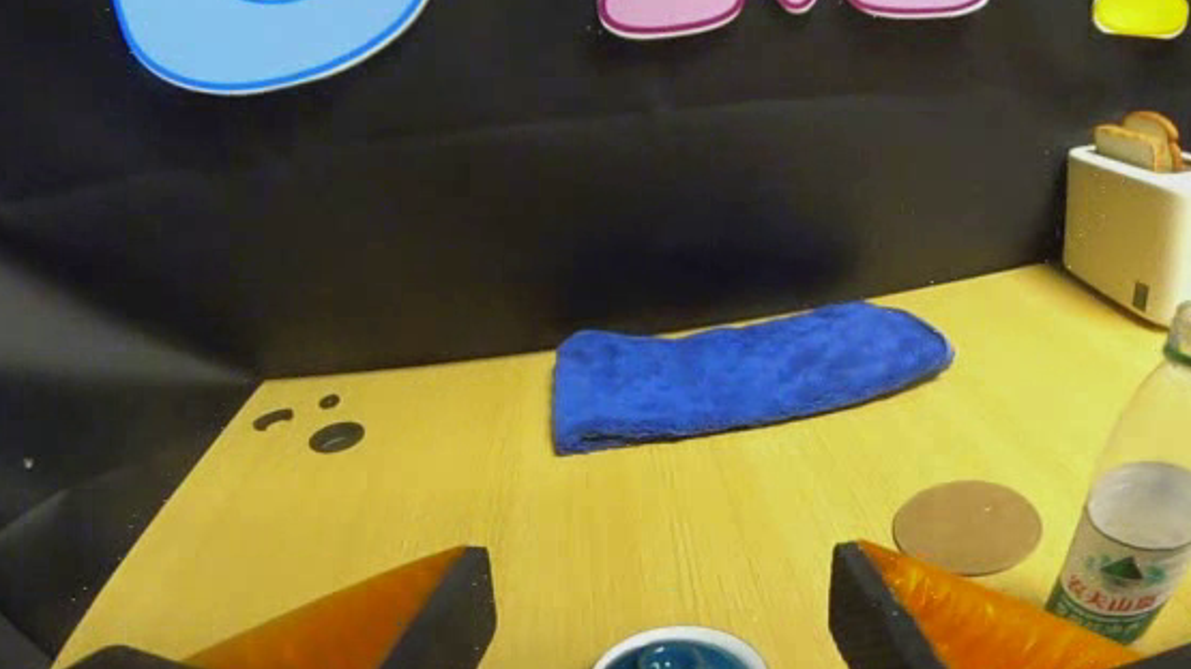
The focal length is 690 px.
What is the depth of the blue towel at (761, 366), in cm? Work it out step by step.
True size: about 33.1 cm
Opposite edges: (553, 396), (944, 340)
Size in the image = sqrt((944 - 553)^2 + (396 - 340)^2) = 395 px
Depth = focal length * true size / size in the image = 690 * 33.1 / 395 = 57.8 cm
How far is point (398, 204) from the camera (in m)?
0.559
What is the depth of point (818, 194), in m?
0.608
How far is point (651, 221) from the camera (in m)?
0.601
